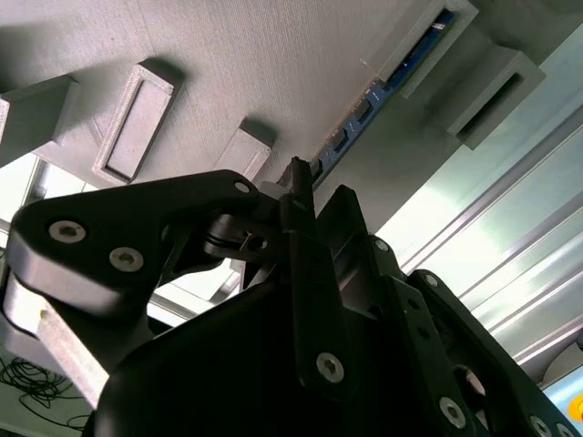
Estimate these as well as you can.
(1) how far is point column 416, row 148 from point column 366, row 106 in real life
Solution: Around 4.3 cm.
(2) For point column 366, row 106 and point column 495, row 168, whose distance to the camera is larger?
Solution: Point column 495, row 168.
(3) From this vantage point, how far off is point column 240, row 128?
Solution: Around 15.6 cm.
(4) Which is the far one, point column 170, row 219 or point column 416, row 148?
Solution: Point column 416, row 148.
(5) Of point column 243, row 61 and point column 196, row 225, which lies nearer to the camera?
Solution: Point column 196, row 225.
